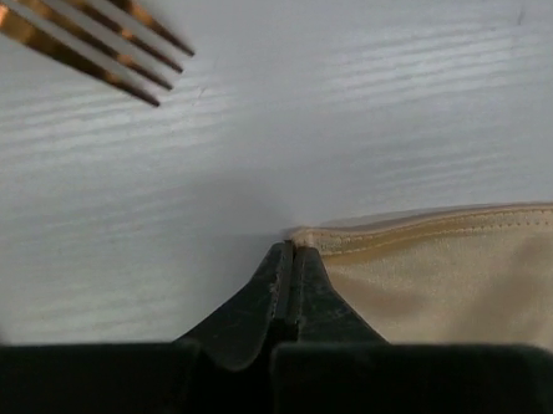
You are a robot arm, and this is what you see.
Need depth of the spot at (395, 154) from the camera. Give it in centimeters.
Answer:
14.5 centimeters
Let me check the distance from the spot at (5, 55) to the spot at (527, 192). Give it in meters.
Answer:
0.157 meters
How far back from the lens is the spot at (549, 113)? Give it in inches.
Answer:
5.6 inches
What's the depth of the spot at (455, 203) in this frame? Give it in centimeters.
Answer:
14.9 centimeters
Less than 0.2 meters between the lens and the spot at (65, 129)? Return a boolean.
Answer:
true
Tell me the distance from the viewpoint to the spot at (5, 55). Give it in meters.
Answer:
0.134 meters
